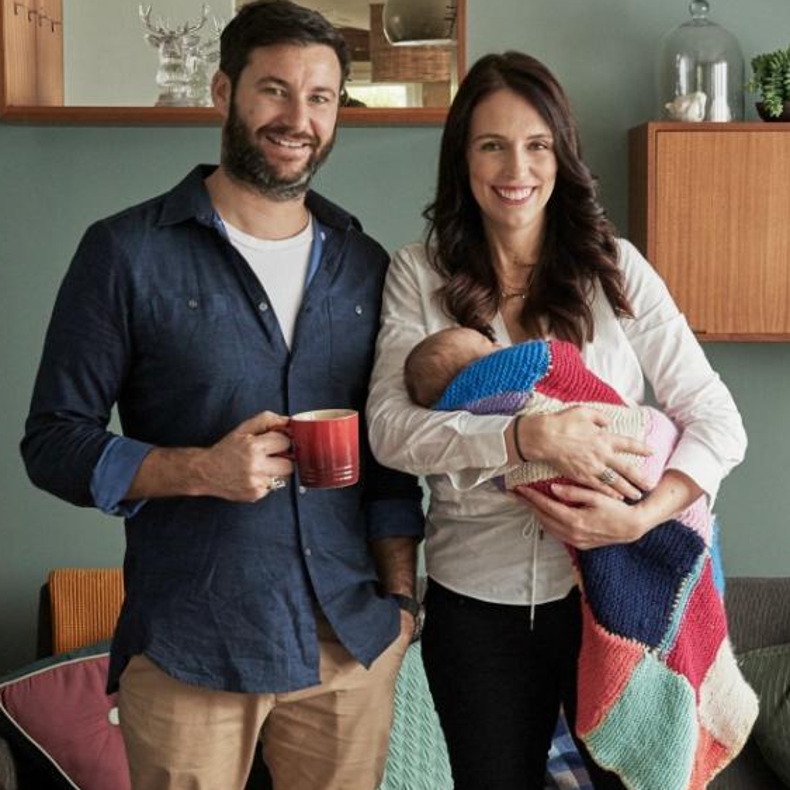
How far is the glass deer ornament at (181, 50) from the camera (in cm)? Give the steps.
Endpoints: (201, 7), (201, 107)
True size ~ 21.8 cm
Size in the image = 107 - 7 = 100 px
Focal length ~ 1430 px
Distance from the camera = focal length * true size / size in the image = 1430 * 21.8 / 100 = 311.7 cm
